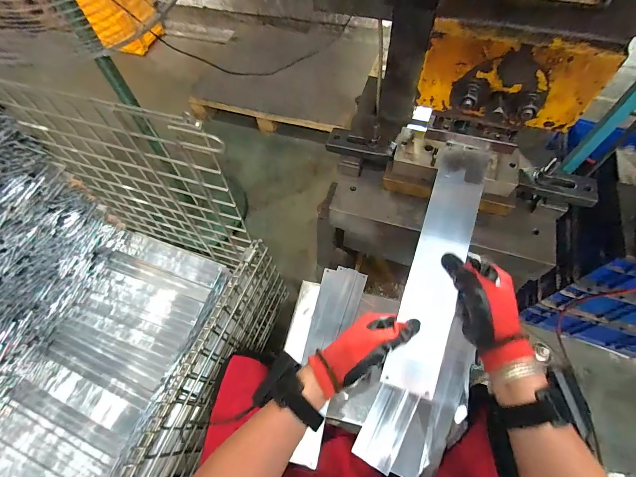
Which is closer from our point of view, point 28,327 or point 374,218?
point 374,218

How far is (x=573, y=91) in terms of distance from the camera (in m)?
0.329

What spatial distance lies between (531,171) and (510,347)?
320mm

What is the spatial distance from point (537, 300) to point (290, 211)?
0.936 m

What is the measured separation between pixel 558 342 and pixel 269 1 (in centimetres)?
207.4

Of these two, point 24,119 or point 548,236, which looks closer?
point 548,236

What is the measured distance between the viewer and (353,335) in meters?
0.397

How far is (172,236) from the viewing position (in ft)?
3.139

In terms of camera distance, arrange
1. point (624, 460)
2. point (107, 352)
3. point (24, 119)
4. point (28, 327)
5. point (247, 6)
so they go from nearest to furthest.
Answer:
point (24, 119)
point (28, 327)
point (107, 352)
point (624, 460)
point (247, 6)

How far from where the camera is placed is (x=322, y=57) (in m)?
1.549

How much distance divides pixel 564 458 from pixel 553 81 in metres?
0.362

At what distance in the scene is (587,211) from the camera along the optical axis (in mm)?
877

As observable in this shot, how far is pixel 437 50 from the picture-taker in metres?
0.338

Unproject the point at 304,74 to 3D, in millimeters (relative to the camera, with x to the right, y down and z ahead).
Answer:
(-65, -783, 1578)

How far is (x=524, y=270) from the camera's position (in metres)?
0.557

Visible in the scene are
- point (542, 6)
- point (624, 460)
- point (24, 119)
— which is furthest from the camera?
point (624, 460)

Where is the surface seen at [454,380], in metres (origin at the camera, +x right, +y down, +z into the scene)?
(0.230, 0.239, 0.555)

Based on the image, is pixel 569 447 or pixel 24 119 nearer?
pixel 569 447

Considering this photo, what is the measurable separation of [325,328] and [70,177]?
689 millimetres

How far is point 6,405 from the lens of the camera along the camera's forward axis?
785mm

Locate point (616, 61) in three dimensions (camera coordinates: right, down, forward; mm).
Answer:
(266, -158, 294)

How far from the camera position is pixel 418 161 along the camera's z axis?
55.4cm

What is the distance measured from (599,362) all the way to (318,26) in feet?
6.560
